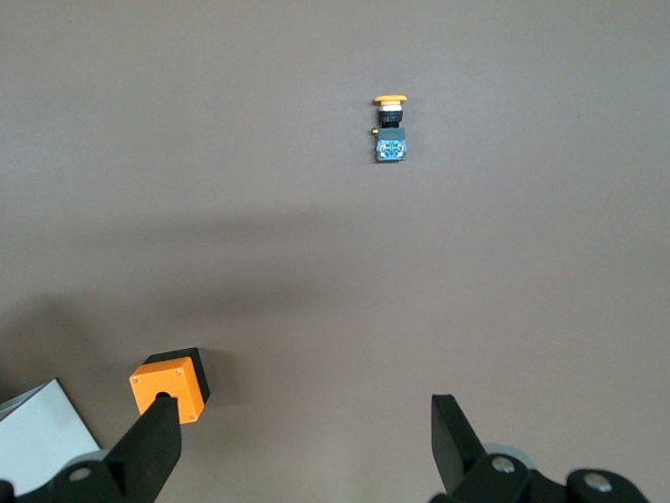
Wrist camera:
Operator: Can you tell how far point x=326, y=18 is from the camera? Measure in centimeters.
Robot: 51.3 cm.
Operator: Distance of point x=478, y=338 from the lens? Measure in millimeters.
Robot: 602 mm.
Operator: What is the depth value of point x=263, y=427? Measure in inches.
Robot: 24.8 in.
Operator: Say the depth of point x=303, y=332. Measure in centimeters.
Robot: 59.9 cm.
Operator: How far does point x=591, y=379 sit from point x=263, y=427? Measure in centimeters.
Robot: 48.2 cm.
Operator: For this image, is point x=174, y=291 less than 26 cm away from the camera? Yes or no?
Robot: No.
